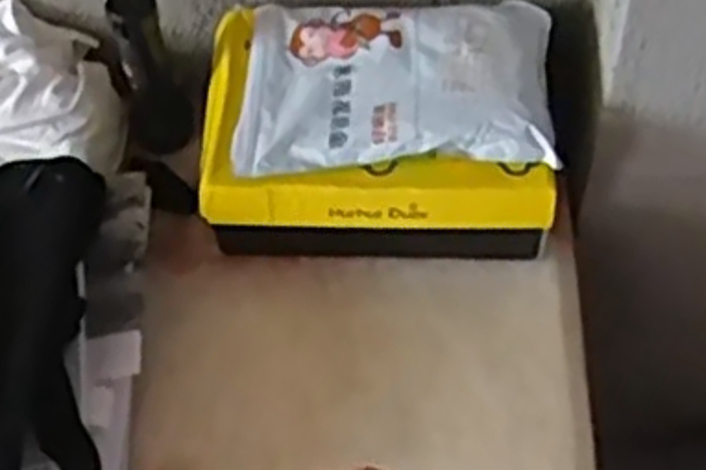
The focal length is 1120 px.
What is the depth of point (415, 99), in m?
0.81
